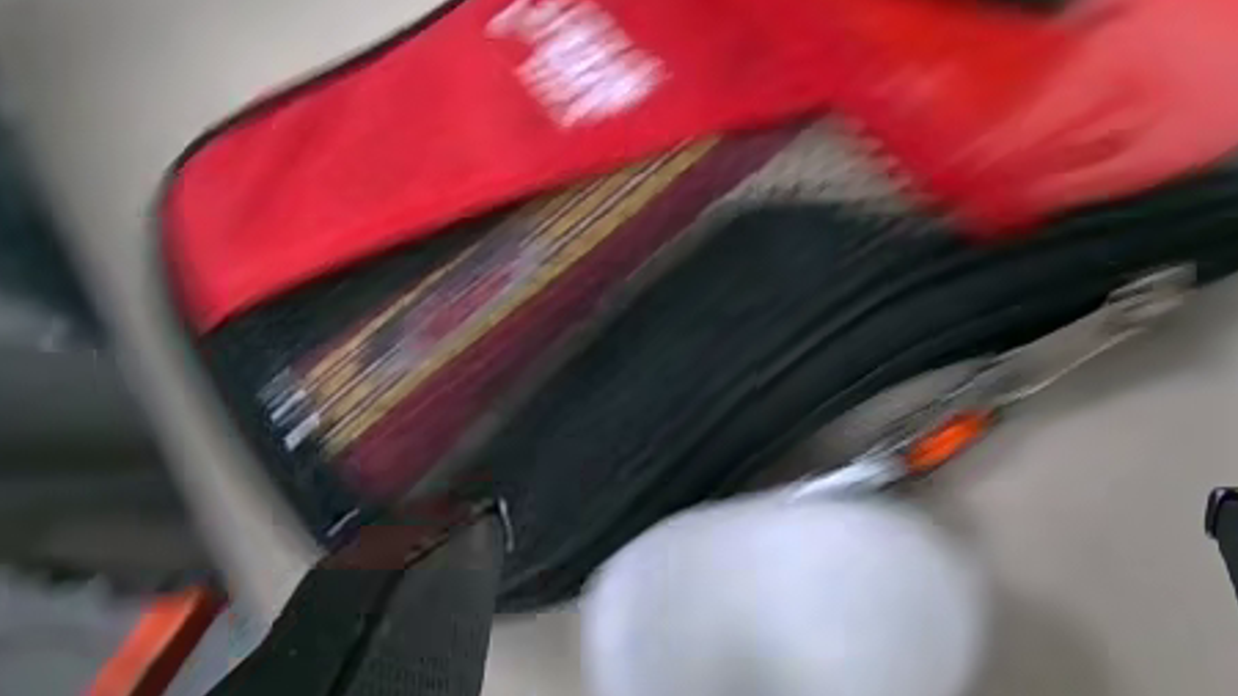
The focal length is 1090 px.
**Camera-to-white logo range?**
19.5 cm

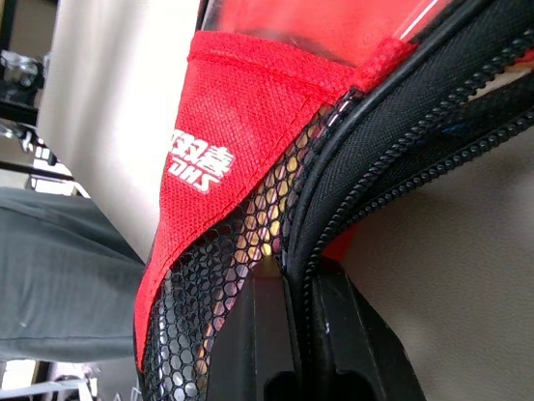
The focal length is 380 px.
**Camera-to-white logo range?**
12.0 cm

